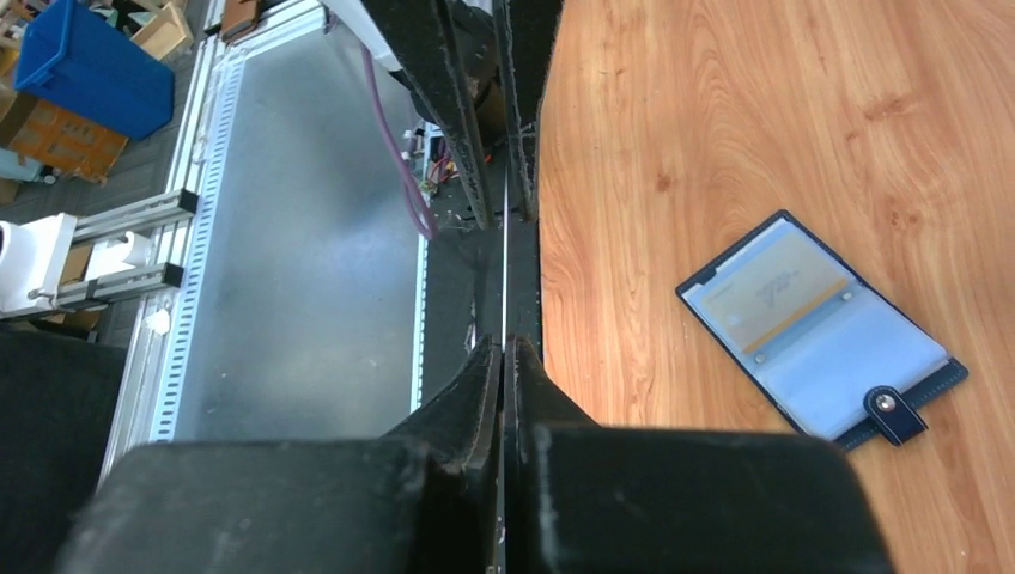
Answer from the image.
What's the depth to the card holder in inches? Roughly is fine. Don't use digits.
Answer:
thirteen inches
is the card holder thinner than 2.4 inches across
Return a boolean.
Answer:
false
